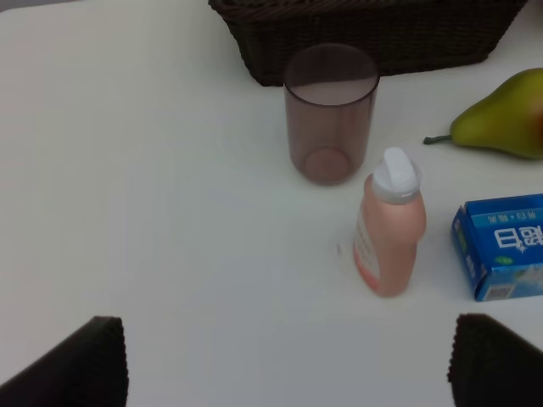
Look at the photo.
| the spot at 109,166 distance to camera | 38 centimetres. |
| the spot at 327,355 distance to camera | 29 centimetres. |
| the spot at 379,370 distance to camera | 29 centimetres. |
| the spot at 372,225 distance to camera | 26 centimetres. |
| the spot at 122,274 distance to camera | 32 centimetres. |
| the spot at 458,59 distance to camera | 41 centimetres. |
